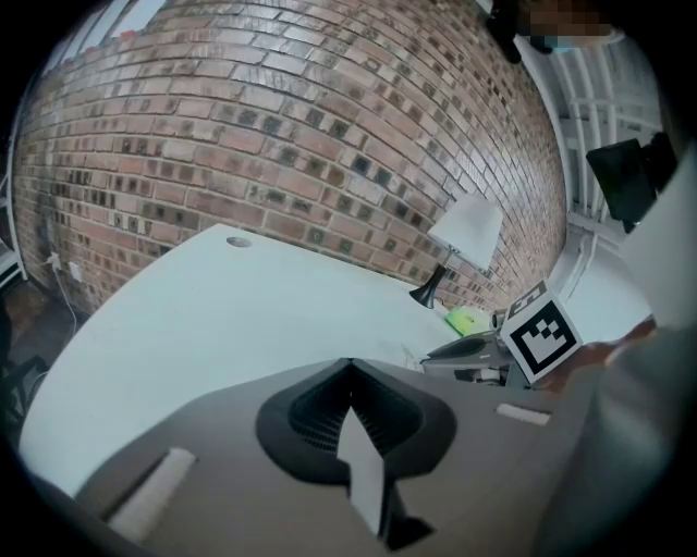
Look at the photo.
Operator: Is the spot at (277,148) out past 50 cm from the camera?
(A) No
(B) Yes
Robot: (A) No
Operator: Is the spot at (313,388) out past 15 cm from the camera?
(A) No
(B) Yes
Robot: (A) No
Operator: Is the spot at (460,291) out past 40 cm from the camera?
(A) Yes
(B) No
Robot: (A) Yes
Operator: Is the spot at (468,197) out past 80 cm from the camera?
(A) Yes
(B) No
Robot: (B) No
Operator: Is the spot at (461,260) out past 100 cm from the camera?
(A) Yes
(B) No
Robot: (B) No
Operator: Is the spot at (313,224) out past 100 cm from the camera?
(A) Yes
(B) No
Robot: (B) No
